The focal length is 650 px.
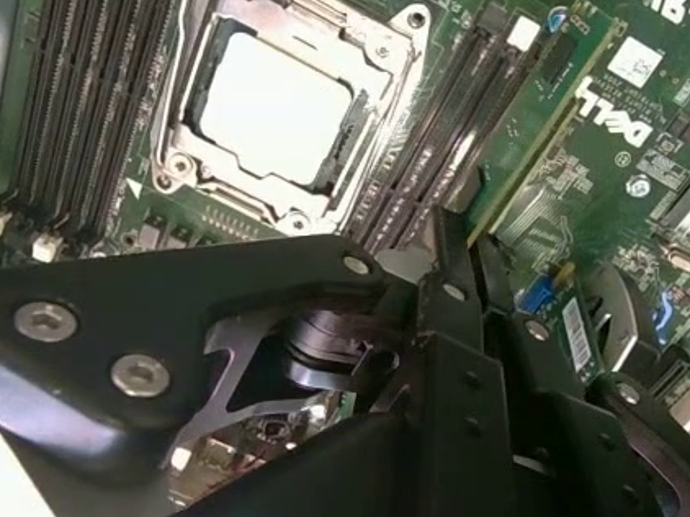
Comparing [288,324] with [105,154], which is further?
[105,154]

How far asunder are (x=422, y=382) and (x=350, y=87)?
141mm

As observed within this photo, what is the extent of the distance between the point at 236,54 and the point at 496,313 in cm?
12.9

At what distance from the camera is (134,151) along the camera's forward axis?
9.65 inches

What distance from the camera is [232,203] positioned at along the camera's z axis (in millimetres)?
242

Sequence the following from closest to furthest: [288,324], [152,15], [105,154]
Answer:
[288,324] < [152,15] < [105,154]

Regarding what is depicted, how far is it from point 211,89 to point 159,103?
0.081 feet

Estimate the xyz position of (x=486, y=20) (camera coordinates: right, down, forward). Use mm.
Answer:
(40, -67, 183)

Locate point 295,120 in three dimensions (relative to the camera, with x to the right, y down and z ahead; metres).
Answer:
(-0.016, -0.046, 0.220)

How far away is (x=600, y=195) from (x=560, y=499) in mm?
156

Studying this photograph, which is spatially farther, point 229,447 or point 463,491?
point 229,447

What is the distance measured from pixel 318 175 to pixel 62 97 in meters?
0.09

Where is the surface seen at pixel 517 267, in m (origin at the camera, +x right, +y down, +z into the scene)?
(0.065, 0.003, 0.239)

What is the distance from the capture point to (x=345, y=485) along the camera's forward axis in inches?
3.01

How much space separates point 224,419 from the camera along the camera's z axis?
0.10 meters

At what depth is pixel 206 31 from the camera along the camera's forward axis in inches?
8.40

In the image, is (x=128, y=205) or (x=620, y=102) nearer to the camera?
(x=620, y=102)

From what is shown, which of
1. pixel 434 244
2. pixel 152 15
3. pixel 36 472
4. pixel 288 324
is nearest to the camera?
pixel 36 472

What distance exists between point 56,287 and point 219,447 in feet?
0.73

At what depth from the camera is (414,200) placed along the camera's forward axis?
230 millimetres

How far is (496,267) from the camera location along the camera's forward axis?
0.493 feet

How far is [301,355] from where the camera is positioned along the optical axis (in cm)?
11.3

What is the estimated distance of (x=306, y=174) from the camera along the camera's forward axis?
22.9 cm
